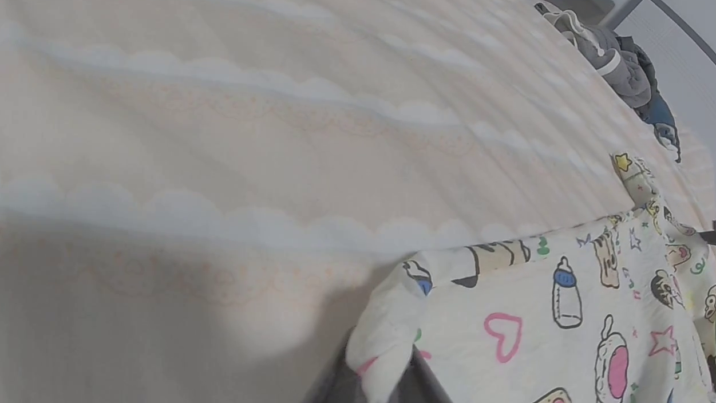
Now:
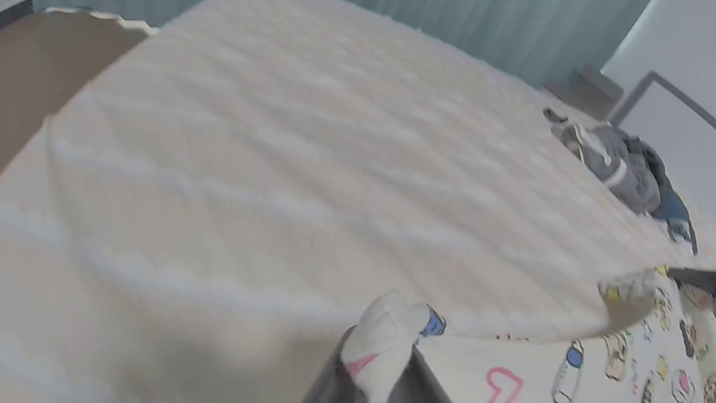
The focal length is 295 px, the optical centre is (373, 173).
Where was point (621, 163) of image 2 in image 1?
[615, 54]
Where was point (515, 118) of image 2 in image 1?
[510, 0]
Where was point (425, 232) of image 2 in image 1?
[439, 52]
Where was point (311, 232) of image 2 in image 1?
[317, 30]
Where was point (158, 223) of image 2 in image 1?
[137, 18]
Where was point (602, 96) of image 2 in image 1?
[593, 6]
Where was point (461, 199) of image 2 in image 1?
[469, 38]
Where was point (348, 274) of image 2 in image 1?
[364, 69]
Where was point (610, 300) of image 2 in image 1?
[617, 162]
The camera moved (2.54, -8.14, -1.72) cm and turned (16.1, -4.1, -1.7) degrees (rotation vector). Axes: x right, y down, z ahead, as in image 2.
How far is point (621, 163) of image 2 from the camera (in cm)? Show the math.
In image 1: (615, 54)
Lens distortion: too large to triangulate
Depth by eye ≈ 54.8 cm
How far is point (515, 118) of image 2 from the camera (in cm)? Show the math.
In image 1: (510, 0)
Lens distortion: too large to triangulate
Depth by eye ≈ 64.8 cm
